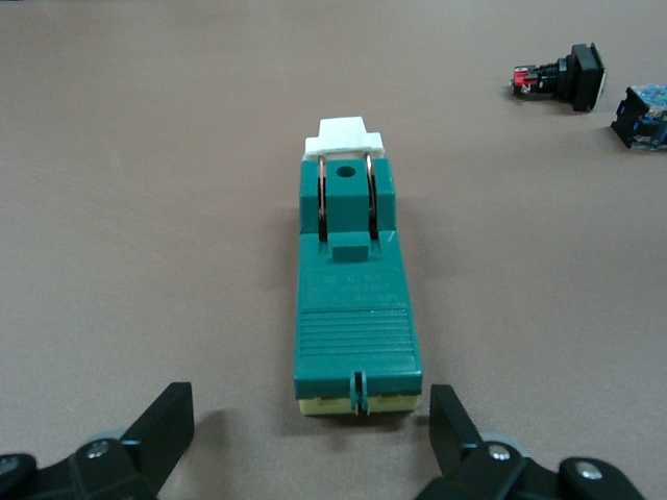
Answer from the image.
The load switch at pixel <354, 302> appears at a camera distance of 15.1 cm.
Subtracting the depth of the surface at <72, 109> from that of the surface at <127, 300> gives -14.2 cm.
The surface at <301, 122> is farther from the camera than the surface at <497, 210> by 7.8 cm.
